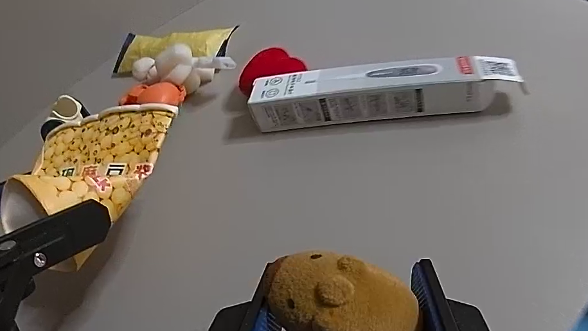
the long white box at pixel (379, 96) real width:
35 mm.
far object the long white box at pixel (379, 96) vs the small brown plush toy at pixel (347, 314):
The long white box.
